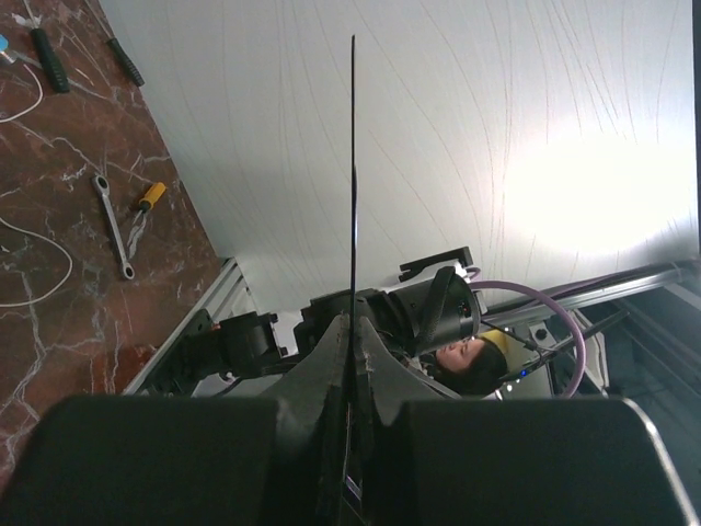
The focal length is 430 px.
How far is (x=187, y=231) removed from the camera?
2.405 ft

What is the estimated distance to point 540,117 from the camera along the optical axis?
2.534 ft

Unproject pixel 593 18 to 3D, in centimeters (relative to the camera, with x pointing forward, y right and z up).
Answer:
(71.0, 40.4, 41.3)

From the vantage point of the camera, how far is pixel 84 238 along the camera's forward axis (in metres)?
0.492

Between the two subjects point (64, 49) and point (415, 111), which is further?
point (415, 111)

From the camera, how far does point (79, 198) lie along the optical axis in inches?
19.79

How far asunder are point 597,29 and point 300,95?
519mm

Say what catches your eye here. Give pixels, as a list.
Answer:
- thin black zip tie [354, 171]

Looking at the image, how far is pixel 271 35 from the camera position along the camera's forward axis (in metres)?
0.735

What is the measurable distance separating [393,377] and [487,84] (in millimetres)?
785

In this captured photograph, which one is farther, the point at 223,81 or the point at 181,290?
the point at 223,81

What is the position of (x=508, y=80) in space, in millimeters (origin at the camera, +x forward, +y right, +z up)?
(750, 277, 325)

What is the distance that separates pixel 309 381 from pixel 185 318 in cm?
62.3

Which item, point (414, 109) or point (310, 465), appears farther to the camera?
point (414, 109)

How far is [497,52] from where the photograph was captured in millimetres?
734

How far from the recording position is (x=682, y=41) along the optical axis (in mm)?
720

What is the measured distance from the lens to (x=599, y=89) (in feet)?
2.464

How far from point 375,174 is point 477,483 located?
81.1 centimetres
